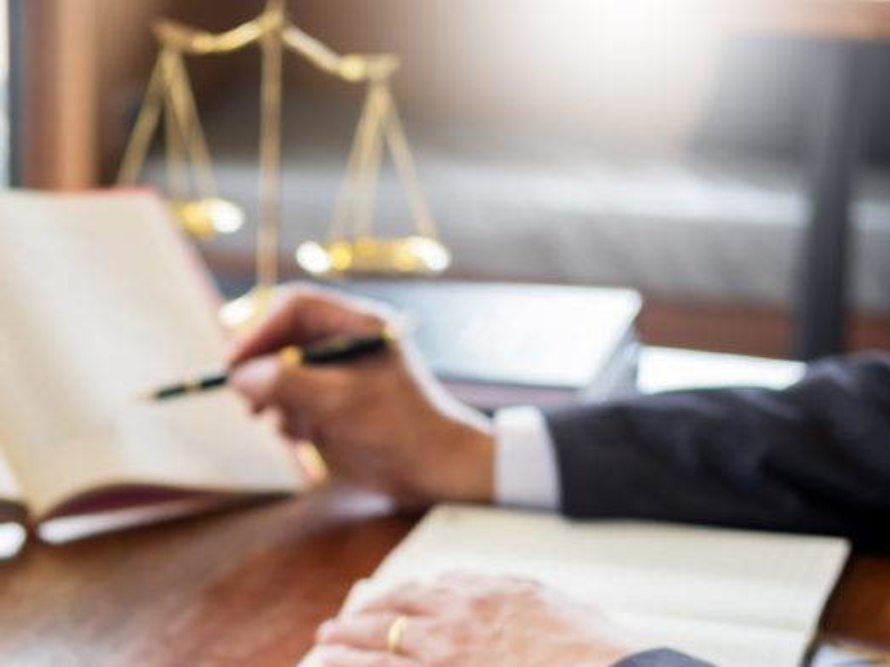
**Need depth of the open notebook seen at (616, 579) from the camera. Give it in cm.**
~121.3cm

